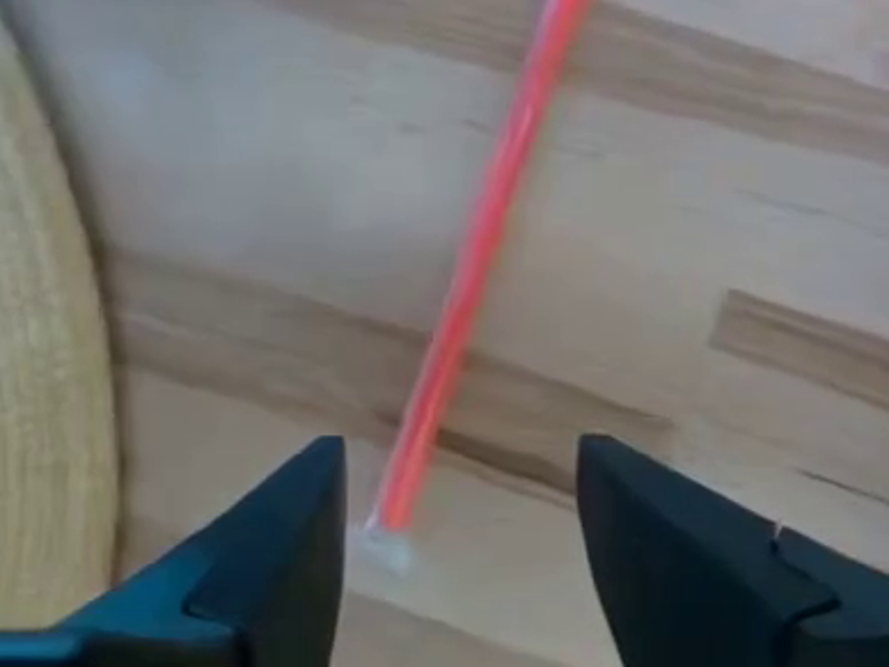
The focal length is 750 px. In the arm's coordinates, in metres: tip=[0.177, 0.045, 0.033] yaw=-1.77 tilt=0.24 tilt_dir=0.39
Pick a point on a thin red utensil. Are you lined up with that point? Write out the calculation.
Thin red utensil: pixel (399, 498)
Going straight down, the gripper lands at: (489, 401)
Gap right in the picture: about -0.019 m
Gap up in the picture: about -0.022 m
Picture right, in the arm's axes = (cos(yaw), sin(yaw)) = (cos(-1.77), sin(-1.77)) = (-0.198, -0.980)
Picture up, in the arm's axes = (-sin(yaw), cos(yaw)) = (0.980, -0.198)
Move = gap right * picture right + gap up * picture up = -0.019 * (-0.198, -0.980) + (-0.022) * (0.980, -0.198) = (-0.018, 0.023) m
Goal = tip + move = (0.177, 0.045) + (-0.018, 0.023) = (0.159, 0.068) m
Distance to move = sqrt((-0.018)^2 + 0.023^2) = 0.029 m
Lined up (within 0.02 m)? 0.029 >= 0.02, so no
